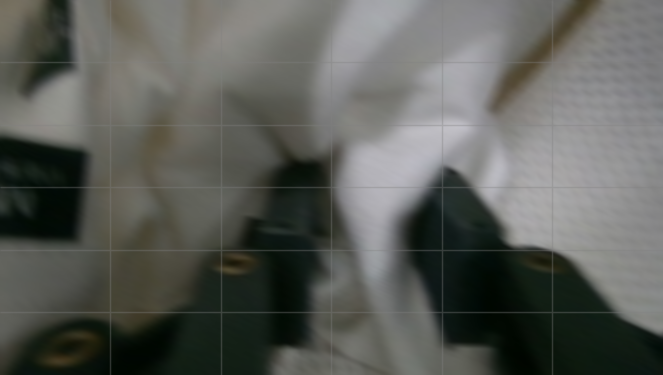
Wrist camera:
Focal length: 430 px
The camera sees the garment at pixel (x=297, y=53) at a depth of 3.2 in.
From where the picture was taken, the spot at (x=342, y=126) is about 3.5 in away.
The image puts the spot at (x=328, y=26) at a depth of 3.2 in.
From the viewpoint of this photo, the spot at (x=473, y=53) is 3.8 in away.
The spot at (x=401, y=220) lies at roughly 3.4 in from the camera.
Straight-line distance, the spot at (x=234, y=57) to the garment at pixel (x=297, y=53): 0.5 in.
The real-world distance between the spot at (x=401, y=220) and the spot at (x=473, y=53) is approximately 1.7 in.
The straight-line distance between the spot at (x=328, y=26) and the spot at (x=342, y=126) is 0.8 in.
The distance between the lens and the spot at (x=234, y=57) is 3.3 in.
